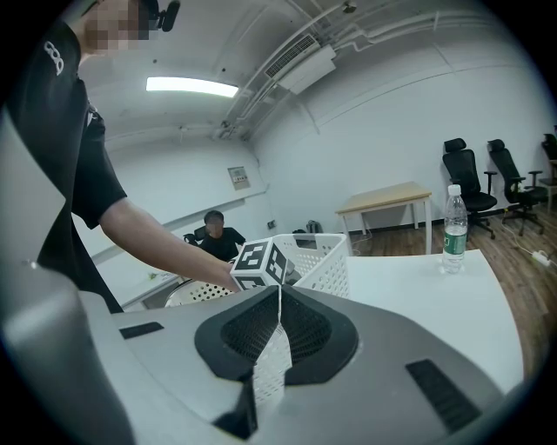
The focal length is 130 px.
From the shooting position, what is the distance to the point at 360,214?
2.130m

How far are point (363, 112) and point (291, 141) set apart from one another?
1.492 meters

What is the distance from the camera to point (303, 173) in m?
2.661

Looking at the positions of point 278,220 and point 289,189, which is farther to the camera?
point 278,220

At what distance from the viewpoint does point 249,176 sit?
3207mm

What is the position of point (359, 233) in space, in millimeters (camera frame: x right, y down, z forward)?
(1524, 217, 2300)

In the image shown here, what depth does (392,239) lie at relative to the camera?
1.666 m

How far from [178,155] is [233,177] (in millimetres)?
1286

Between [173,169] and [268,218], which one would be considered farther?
[268,218]

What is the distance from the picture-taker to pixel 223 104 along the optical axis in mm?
2007

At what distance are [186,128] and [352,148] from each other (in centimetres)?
296.7

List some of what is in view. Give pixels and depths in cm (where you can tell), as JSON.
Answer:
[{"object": "wall notice", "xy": [238, 177], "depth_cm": 299.1}, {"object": "bottle", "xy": [452, 228]}]

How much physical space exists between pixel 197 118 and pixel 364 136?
120.76 inches

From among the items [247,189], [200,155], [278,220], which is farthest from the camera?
[278,220]

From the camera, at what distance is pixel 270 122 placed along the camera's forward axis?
2660mm

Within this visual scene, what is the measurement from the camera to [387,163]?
162.3 centimetres

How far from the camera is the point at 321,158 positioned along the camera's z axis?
7.561 ft

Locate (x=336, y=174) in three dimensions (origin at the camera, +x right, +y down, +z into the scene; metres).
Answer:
(1.049, -0.882, 2.241)
